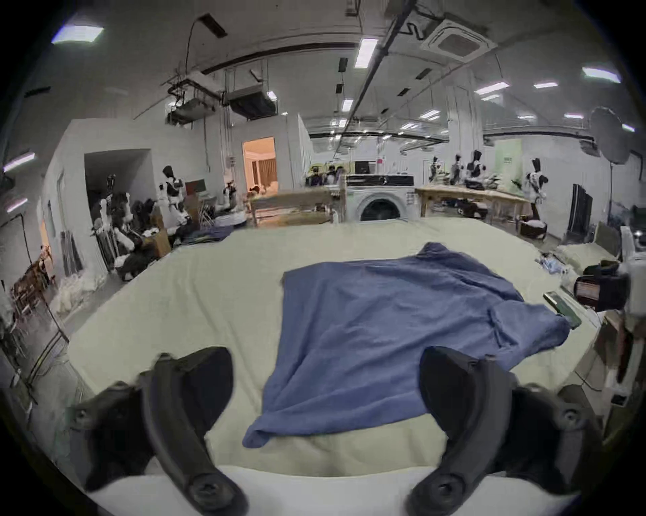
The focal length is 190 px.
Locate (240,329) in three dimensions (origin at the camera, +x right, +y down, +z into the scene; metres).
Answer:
(-0.171, 0.145, 0.354)

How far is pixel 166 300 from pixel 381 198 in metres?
1.497

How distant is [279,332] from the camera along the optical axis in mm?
349

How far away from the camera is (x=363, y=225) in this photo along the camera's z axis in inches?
40.02

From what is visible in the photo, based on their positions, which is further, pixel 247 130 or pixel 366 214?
pixel 247 130

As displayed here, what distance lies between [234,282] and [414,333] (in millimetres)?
488

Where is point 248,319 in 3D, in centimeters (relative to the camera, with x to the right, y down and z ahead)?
(-16.3, 13.3, 38.2)

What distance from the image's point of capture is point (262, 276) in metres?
0.553

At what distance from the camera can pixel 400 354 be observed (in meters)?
0.270

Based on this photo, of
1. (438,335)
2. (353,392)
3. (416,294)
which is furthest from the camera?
(416,294)

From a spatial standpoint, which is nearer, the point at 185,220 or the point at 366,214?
the point at 366,214

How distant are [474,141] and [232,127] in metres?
8.128

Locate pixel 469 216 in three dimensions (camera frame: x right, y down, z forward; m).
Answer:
(3.269, -0.942, 3.409)

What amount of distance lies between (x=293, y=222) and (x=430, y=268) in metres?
1.463

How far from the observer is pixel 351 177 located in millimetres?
1381

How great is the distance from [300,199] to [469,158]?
647.4 centimetres

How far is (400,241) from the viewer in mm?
746

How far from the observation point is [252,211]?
172.5 centimetres

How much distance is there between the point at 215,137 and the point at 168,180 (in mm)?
3089

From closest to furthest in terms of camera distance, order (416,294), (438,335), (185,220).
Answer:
(438,335)
(416,294)
(185,220)

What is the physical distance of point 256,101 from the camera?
380.1 centimetres

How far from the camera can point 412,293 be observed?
41.3 centimetres

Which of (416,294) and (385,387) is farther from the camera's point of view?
(416,294)
